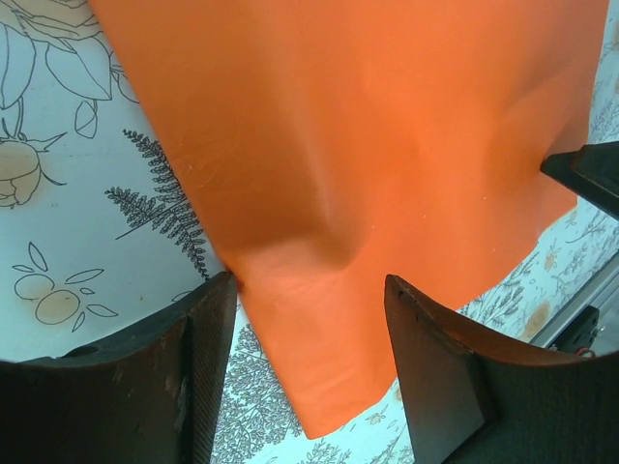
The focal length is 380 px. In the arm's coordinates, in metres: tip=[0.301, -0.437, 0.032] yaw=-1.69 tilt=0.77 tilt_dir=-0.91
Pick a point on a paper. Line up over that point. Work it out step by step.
Paper: pixel (368, 126)
Where the gripper would land: (290, 267)
Error right in the picture: about 0.039 m
Error up in the picture: about 0.056 m
Picture right, in the arm's axes = (cos(yaw), sin(yaw)) = (cos(-1.69), sin(-1.69)) = (-0.119, -0.993)
Picture up, in the arm's axes = (-sin(yaw), cos(yaw)) = (0.993, -0.119)
Move = error right * picture right + error up * picture up = 0.039 * (-0.119, -0.993) + 0.056 * (0.993, -0.119) = (0.051, -0.045) m
New position = tip + move = (0.301, -0.437) + (0.051, -0.045) = (0.352, -0.482) m
Distance to move = sqrt(0.051^2 + (-0.045)^2) = 0.068 m
Lined up already (within 0.02 m)? 0.068 >= 0.02, so no
